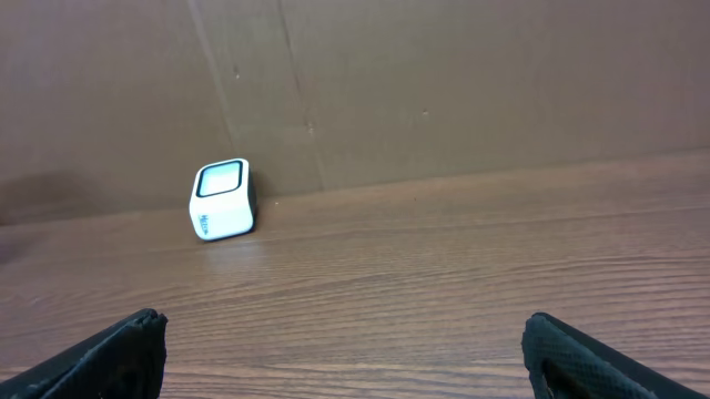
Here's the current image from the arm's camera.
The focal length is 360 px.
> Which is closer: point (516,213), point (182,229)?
Going with point (516,213).
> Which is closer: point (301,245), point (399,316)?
Going with point (399,316).
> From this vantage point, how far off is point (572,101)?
Approximately 533 millimetres.
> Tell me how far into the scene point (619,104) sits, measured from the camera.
The depth is 525 millimetres.
